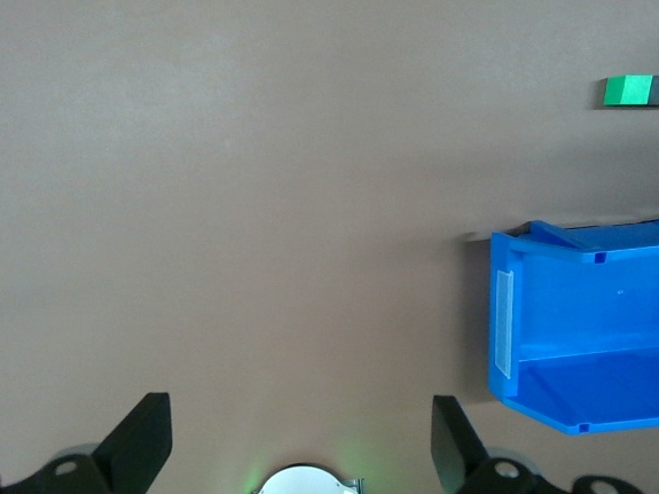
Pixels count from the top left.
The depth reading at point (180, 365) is 673 millimetres.
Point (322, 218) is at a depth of 619 millimetres.
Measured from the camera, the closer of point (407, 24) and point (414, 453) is point (407, 24).
